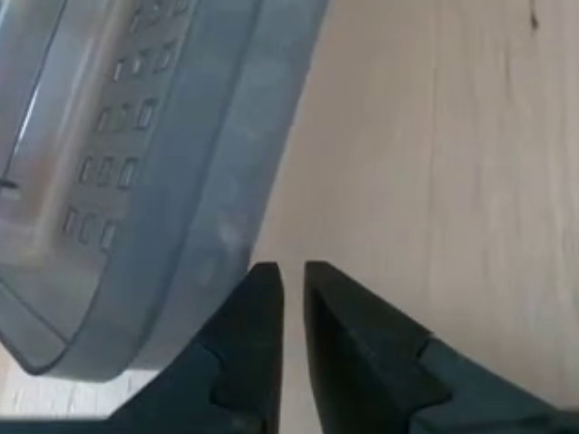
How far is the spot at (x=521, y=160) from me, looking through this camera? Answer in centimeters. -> 11.9cm.
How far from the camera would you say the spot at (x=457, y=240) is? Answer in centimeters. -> 12.2cm.
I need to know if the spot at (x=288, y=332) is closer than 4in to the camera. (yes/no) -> No.
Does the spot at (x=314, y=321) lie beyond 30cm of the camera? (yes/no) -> No.
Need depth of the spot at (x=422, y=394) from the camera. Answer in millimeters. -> 65mm.
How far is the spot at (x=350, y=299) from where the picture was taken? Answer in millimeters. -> 91mm.
